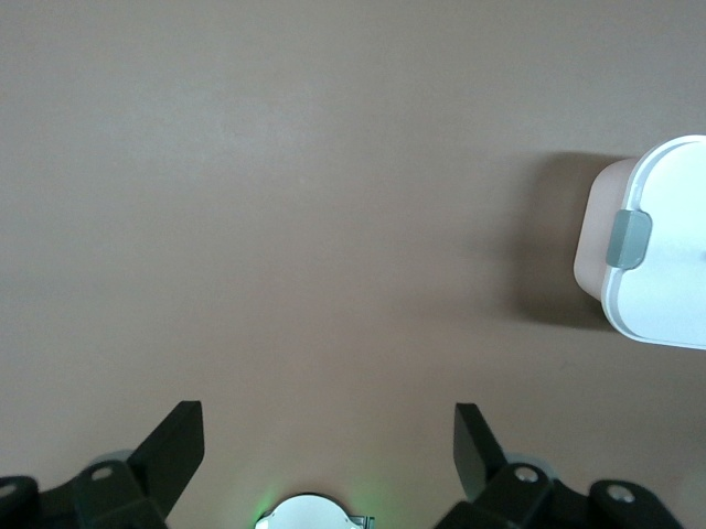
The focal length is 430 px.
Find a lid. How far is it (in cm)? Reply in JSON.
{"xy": [653, 298], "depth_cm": 48.5}
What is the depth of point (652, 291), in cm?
48.3
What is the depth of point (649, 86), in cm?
57.6
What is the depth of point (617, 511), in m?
0.090
